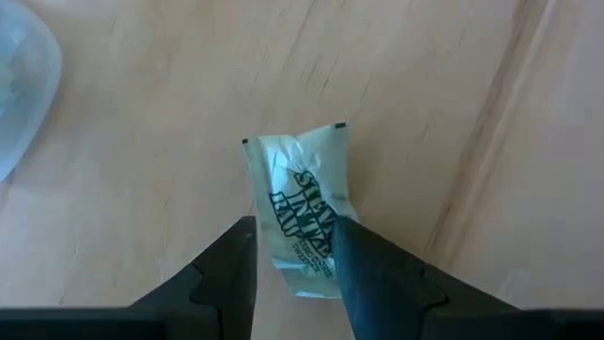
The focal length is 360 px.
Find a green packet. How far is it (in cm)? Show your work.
Position in the image: (297, 164)
Edge pixels: (295, 137), (321, 297)
Size in the image = √((321 - 295)² + (297 - 137)²) = 162 px
Physical size ≈ 4.5 cm
Distance from the camera = focal length × physical size / size in the image = 360 × 4.5 / 162 = 10.0 cm
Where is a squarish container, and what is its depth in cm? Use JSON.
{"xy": [6, 29], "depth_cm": 12.0}
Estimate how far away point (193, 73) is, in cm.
11.1
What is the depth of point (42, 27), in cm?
12.0
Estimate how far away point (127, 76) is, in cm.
11.5
